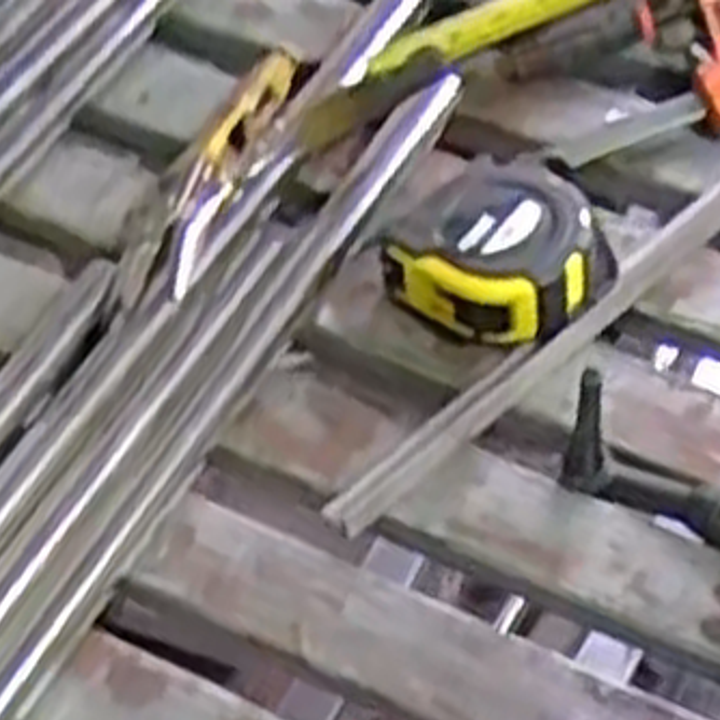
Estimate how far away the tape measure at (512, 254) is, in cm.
75.5
